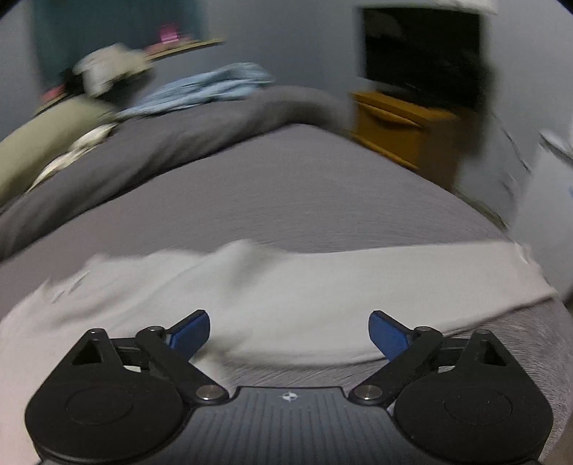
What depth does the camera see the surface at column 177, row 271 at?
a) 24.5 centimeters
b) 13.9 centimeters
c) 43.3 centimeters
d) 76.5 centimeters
c) 43.3 centimeters

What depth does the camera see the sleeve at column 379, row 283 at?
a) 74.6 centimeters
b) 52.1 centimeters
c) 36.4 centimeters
c) 36.4 centimeters

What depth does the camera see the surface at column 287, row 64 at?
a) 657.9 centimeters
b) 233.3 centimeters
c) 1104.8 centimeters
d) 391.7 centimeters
b) 233.3 centimeters

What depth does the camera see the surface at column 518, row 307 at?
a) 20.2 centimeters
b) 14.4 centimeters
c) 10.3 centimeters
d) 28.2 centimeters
d) 28.2 centimeters

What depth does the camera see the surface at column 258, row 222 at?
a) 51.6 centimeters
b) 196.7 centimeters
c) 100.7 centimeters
a) 51.6 centimeters

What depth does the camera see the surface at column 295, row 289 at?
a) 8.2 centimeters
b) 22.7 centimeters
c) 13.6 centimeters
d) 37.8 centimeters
d) 37.8 centimeters

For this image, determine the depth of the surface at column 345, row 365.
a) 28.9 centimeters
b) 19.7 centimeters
a) 28.9 centimeters

